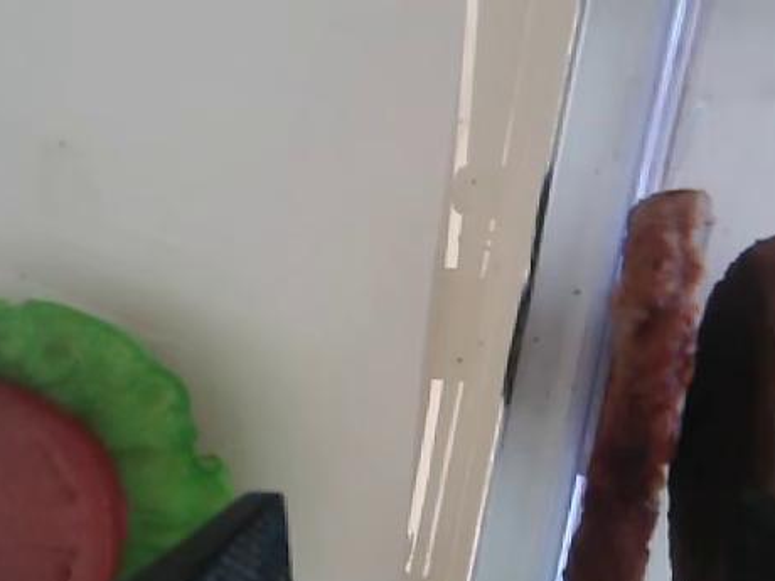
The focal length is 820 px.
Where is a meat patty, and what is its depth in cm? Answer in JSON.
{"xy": [656, 310], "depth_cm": 13.6}
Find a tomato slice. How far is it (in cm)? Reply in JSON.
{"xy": [44, 504], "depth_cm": 21.2}
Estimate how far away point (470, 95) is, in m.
0.213
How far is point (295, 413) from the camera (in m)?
0.233
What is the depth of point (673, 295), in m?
0.137
